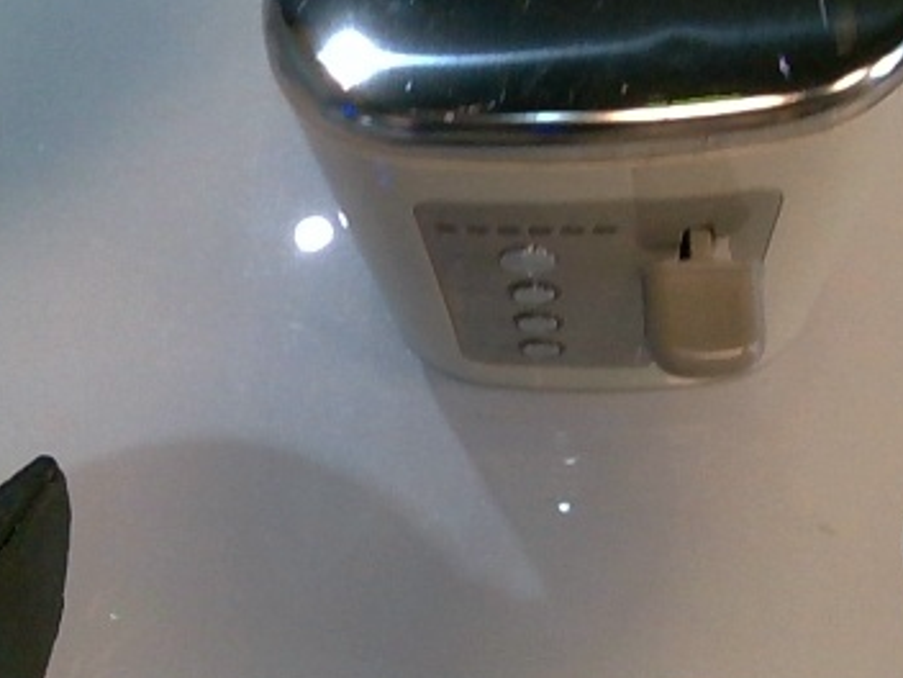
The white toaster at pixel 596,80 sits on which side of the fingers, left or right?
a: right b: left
a

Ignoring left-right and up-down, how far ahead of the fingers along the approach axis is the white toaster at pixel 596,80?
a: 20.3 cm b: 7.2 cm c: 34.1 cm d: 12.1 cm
d

